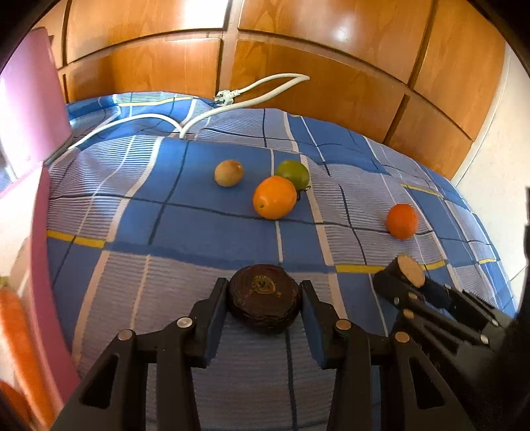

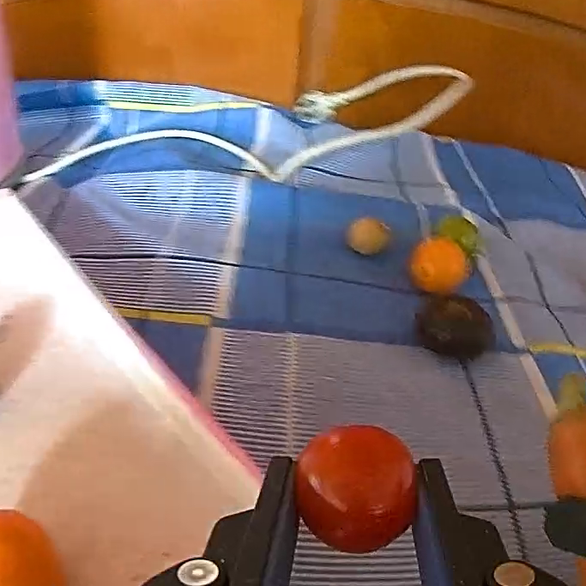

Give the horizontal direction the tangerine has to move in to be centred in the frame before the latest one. left
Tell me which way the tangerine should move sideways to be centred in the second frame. right
